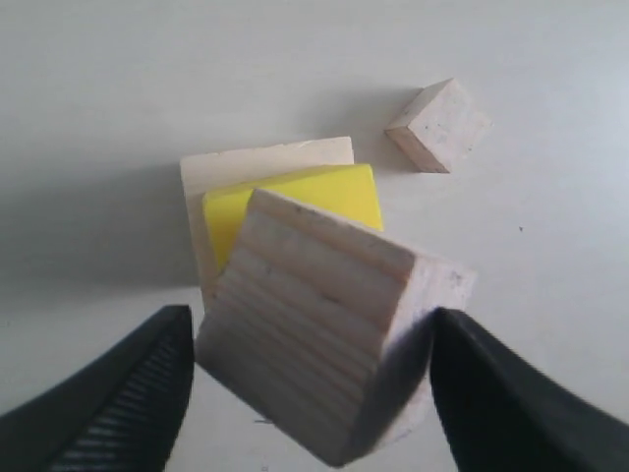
Input: Please report how much more distance separates the camera from the spot at pixel (500,116) than from the spot at pixel (237,163). Tell me briefly.
Output: It's 0.106 m farther away.
Input: Does the spot at pixel (578,435) appear deeper in the image than the spot at pixel (148,301)?
Output: No.
Input: What's the camera depth reading for the spot at pixel (80,68)? Tell me briefly.
Output: Maybe 0.276 m.
